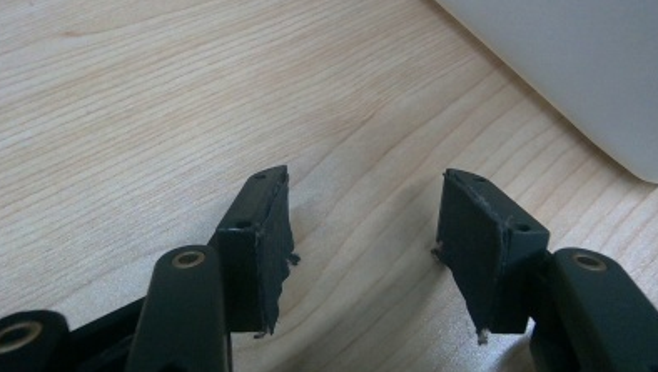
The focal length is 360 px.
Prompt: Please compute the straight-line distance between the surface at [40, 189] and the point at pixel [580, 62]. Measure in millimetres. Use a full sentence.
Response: Measured point to point, the surface at [40, 189] and the point at pixel [580, 62] are 171 millimeters apart.

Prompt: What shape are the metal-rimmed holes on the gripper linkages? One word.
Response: Round

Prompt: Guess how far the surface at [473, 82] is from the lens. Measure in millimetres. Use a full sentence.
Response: The surface at [473, 82] sits 136 millimeters from the camera.

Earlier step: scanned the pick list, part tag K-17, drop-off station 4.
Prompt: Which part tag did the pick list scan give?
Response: K-17

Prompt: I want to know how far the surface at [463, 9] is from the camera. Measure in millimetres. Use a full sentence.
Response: The surface at [463, 9] is at a depth of 136 millimeters.

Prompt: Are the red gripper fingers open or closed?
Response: Open, but they're black, not red.

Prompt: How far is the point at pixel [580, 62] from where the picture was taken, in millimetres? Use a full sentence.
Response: The estimated depth of the point at pixel [580, 62] from the camera is 109 millimeters.

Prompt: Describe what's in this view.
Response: An open two-finger gripper with worn pads is over a light wood-grain surface, with part of a smooth pale object in the upper right corner.

